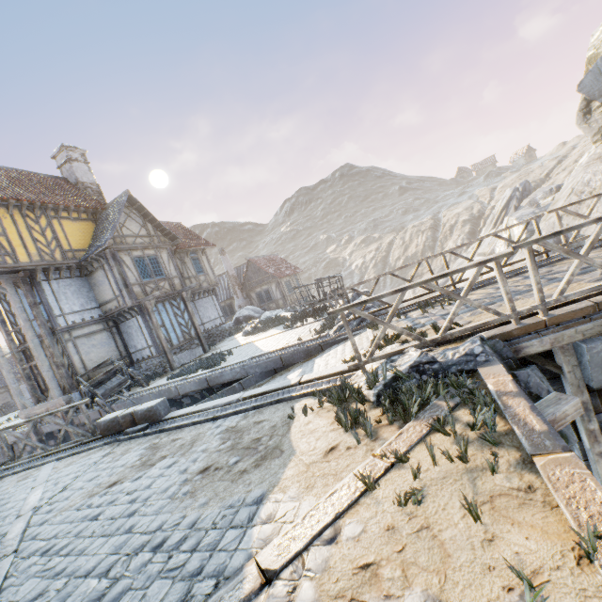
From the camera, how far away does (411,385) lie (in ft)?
13.0

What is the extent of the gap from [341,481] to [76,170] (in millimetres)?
23005

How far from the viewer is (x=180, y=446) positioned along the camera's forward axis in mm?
5582

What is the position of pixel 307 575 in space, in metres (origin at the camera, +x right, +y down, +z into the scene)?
(0.05, 2.04, 2.24)

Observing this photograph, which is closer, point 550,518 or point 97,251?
point 550,518

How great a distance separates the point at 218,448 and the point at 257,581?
280 cm

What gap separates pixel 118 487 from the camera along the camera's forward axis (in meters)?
4.88

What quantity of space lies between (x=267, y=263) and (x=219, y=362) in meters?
20.7

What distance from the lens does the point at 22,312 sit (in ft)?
43.3

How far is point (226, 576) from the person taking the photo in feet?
8.18

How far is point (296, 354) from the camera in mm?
9578

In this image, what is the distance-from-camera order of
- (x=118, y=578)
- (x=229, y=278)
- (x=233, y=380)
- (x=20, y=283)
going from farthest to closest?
1. (x=229, y=278)
2. (x=20, y=283)
3. (x=233, y=380)
4. (x=118, y=578)

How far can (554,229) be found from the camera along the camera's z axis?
2486cm

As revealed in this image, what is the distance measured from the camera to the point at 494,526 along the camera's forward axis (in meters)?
2.07

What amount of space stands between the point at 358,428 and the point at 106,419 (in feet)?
22.8

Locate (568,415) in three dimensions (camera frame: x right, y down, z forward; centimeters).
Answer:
(297, 127, 334)

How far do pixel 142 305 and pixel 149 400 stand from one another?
6020 millimetres

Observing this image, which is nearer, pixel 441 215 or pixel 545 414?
pixel 545 414

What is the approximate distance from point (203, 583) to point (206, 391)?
928cm

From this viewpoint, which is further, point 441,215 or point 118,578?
point 441,215

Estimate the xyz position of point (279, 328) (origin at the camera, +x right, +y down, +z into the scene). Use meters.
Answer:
(-1.15, 1.51, 16.41)

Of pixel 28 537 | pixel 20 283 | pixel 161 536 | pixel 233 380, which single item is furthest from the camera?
pixel 20 283

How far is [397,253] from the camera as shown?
5872 centimetres
